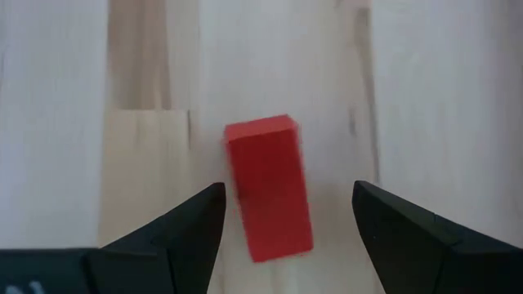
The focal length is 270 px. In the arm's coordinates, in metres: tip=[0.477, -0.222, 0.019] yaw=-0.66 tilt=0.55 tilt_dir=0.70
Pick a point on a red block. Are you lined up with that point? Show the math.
Red block: pixel (268, 187)
Where the gripper would land: (290, 194)
Error right in the image ~ -0.011 m
Error up in the image ~ 0.003 m
Image right, in the arm's axes = (cos(yaw), sin(yaw)) = (cos(-0.66), sin(-0.66)) = (0.790, -0.613)
Image up, in the arm's axes = (-sin(yaw), cos(yaw)) = (0.613, 0.790)
Move = error right * image right + error up * image up = -0.011 * (0.790, -0.613) + 0.003 * (0.613, 0.790) = (-0.007, 0.009) m
Target = tip + move = (0.477, -0.222) + (-0.007, 0.009) = (0.470, -0.213) m
Distance to move = sqrt((-0.007)**2 + 0.009**2) = 0.011 m
Lined up (within 0.02 m)? 0.011 < 0.02, so yes
